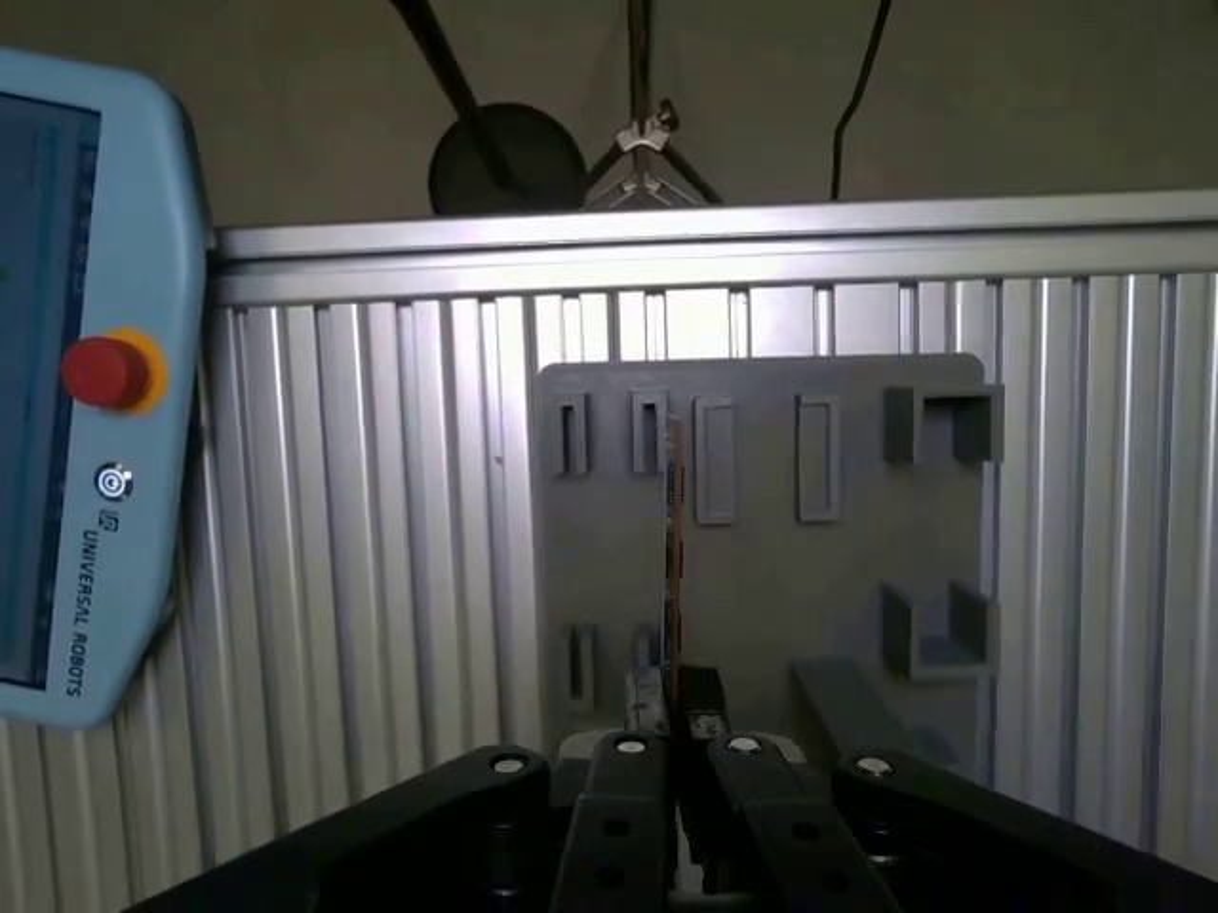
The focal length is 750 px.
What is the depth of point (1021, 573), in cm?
35.9
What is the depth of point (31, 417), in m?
0.331
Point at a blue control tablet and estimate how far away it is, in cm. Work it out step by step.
Position in the image: (103, 227)
Edge pixels: (103, 69), (103, 718)
Apparent span = 718 − 69 = 649 px
True span ≈ 28.4 cm
Depth = focal length × true span / apparent span = 750 × 28.4 / 649 = 32.8 cm
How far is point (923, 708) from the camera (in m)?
0.360
